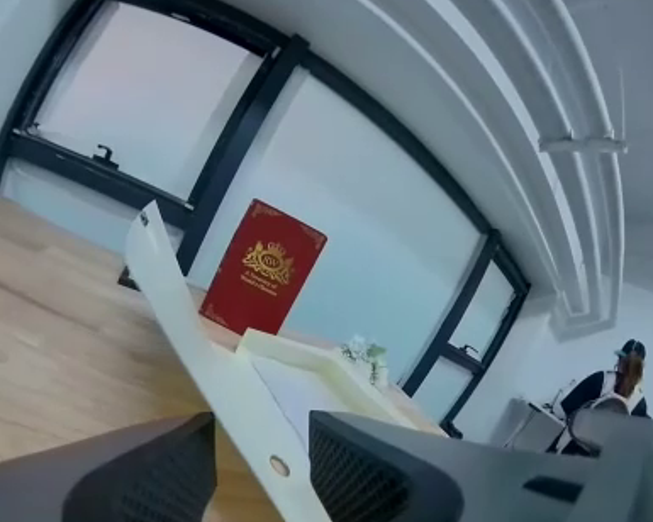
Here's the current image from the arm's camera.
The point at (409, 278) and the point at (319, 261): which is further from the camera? The point at (409, 278).
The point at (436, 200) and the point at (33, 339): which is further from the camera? The point at (436, 200).
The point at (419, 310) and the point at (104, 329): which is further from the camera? The point at (419, 310).
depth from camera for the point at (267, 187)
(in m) 1.07 m.
